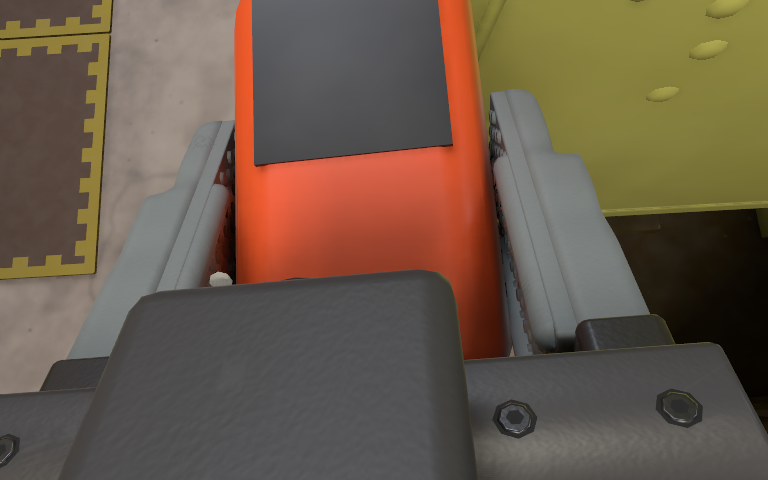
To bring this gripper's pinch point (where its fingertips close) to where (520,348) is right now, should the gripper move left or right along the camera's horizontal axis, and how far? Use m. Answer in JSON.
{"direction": "right", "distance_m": 0.030}

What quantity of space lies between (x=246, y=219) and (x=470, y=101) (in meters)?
0.052

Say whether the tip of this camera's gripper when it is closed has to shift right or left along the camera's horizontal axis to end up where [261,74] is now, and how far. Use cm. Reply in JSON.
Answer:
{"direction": "left", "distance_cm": 2.2}

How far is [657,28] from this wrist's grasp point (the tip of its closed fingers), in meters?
0.240

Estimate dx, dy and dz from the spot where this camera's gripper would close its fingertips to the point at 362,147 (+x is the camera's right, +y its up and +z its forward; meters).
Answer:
(0.000, -0.004, -0.035)

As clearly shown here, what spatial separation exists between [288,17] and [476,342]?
7.9 cm

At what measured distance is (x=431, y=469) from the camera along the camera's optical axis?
42 millimetres

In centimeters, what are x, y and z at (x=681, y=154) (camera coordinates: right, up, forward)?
(24.6, 7.1, 50.5)

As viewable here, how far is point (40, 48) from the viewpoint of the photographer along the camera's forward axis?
1.502 metres

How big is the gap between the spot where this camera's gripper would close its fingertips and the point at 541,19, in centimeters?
19.5

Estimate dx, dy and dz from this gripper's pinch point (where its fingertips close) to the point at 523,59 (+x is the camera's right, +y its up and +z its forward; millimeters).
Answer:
(83, 80, 188)

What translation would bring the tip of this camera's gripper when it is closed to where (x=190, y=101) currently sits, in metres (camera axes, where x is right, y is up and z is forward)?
(-0.461, 0.311, 1.309)

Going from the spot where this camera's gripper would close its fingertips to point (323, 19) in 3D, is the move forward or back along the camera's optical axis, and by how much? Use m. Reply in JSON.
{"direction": "back", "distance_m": 0.027}

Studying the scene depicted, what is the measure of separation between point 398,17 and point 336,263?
5.4cm

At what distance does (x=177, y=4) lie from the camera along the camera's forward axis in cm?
153.3

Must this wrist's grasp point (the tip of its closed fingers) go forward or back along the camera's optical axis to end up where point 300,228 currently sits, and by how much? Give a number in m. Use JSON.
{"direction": "back", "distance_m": 0.037}

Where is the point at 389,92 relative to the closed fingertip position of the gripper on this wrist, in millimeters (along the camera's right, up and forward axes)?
(5, 8, -33)

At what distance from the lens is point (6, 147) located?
4.718 ft

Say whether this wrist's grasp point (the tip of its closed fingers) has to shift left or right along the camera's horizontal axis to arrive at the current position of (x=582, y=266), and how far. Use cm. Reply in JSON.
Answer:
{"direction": "right", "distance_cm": 3.5}

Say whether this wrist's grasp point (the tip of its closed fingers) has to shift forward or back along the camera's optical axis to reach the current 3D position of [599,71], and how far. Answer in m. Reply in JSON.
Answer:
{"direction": "forward", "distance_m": 0.206}
